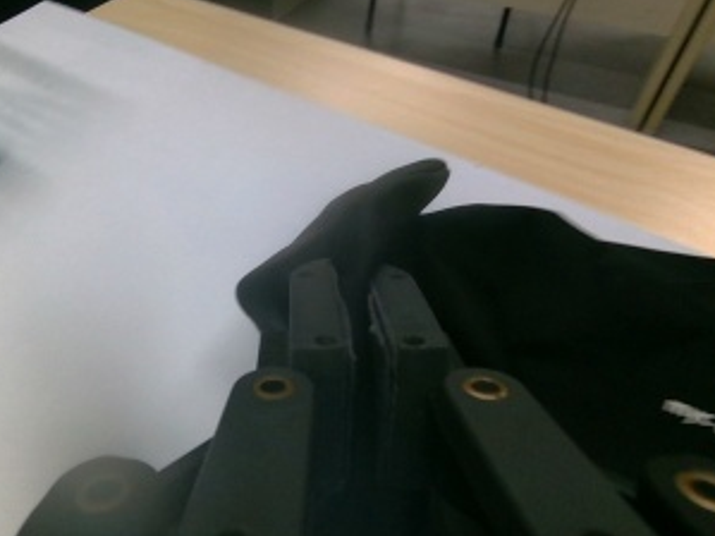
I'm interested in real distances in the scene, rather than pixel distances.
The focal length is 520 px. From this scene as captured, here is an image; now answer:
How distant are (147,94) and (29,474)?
0.774ft

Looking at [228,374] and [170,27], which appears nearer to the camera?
[228,374]

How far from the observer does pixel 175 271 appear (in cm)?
23.1

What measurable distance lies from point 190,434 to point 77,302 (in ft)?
0.283

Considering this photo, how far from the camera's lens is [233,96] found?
316 millimetres

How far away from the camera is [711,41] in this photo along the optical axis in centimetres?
115.0

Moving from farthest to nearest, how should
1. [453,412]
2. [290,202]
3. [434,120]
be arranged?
1. [434,120]
2. [290,202]
3. [453,412]

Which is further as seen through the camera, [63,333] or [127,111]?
[127,111]

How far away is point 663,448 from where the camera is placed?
7.32 inches

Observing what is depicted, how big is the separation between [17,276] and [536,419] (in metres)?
0.244

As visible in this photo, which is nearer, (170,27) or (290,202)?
(290,202)

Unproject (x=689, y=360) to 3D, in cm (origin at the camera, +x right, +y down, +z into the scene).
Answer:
(12.0, 3.4, 20.2)

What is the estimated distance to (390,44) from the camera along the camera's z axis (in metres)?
1.777

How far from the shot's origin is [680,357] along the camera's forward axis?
20.2 centimetres

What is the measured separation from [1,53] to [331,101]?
250mm

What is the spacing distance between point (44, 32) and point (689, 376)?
1.496ft

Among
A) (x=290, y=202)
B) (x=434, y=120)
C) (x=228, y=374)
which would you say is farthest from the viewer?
(x=434, y=120)

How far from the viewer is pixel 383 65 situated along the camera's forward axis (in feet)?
1.223

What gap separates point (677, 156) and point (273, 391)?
0.313 metres

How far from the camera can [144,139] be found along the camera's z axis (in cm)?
29.0

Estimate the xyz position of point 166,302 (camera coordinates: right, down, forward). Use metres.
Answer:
(-0.084, 0.015, 0.221)

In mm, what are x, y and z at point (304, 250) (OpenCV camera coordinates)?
(-15, -5, 146)

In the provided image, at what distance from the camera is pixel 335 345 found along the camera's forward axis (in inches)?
3.08
